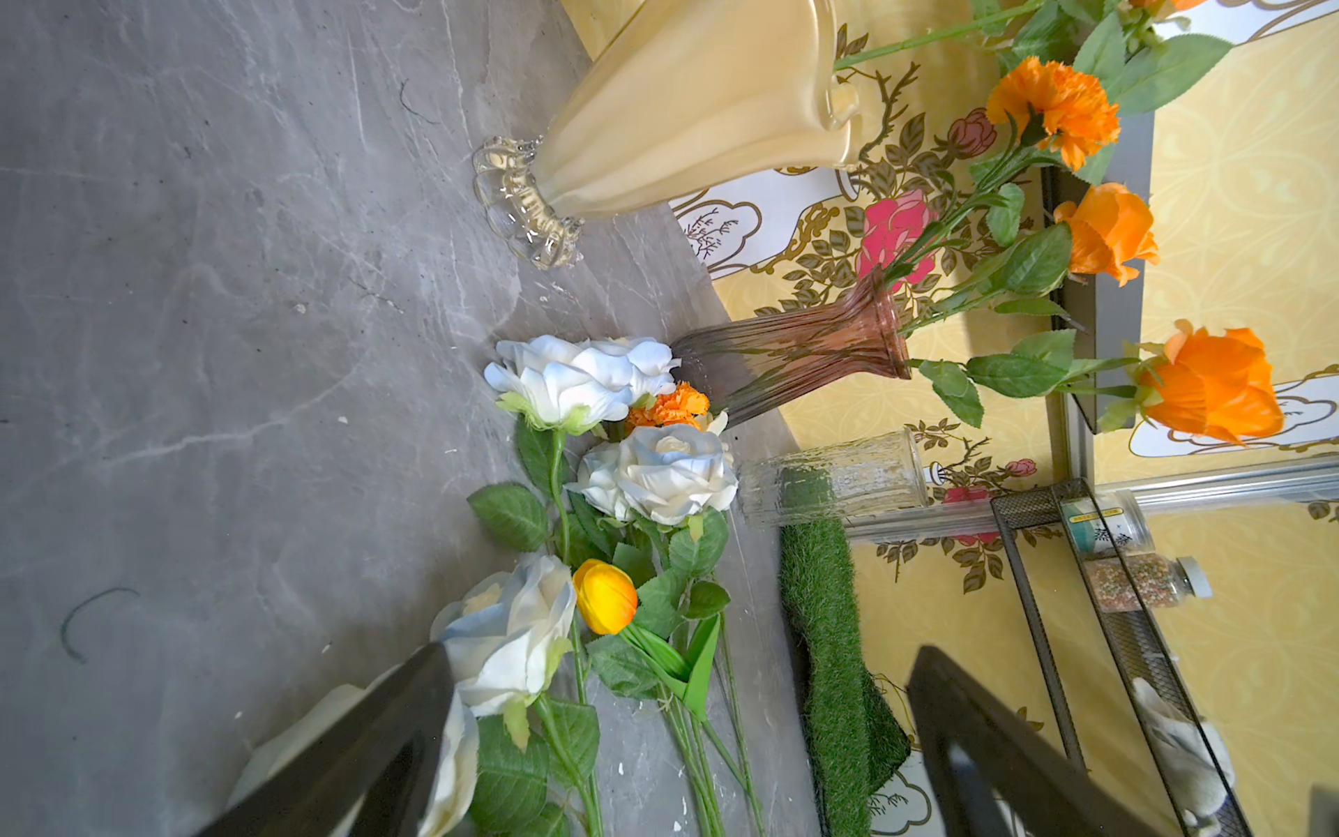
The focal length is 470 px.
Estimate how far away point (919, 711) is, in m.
0.092
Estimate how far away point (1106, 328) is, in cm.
45.3
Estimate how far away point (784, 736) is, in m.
0.522
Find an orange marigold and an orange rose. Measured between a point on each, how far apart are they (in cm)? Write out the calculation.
Orange marigold: pixel (676, 408), depth ≈ 37.5 cm
Orange rose: pixel (1113, 219), depth ≈ 35.3 cm
Offset across the image ≈ 35.6 cm
Depth offset = 37.5 - 35.3 = 2.2 cm
Total distance = √(offset across the image² + depth offset²) = √(35.6² + 2.2²) = 35.7 cm
